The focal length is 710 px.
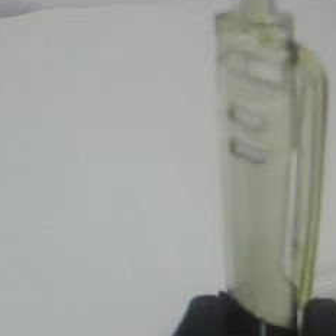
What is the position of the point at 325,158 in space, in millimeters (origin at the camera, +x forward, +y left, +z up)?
(547, -122, 7)

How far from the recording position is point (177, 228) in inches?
17.94

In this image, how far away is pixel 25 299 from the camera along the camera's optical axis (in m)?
0.394

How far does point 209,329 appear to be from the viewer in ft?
0.343

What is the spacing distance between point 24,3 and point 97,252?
1.516 ft

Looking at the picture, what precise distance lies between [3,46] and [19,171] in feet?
0.780

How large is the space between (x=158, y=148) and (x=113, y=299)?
17.6 cm

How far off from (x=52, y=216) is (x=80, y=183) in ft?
0.140

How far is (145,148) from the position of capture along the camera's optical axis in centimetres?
54.6

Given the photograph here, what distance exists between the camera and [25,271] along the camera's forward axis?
41.4cm

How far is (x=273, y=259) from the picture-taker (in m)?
0.103

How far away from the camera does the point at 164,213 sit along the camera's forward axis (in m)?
0.470

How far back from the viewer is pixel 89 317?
15.05 inches

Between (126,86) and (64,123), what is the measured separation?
9.0cm

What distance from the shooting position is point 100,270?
16.43 inches

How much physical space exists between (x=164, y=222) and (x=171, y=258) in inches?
1.50

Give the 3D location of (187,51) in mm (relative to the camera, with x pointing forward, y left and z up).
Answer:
(729, -20, 119)

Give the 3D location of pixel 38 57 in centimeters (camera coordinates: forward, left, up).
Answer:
(69.1, 12.1, 10.5)
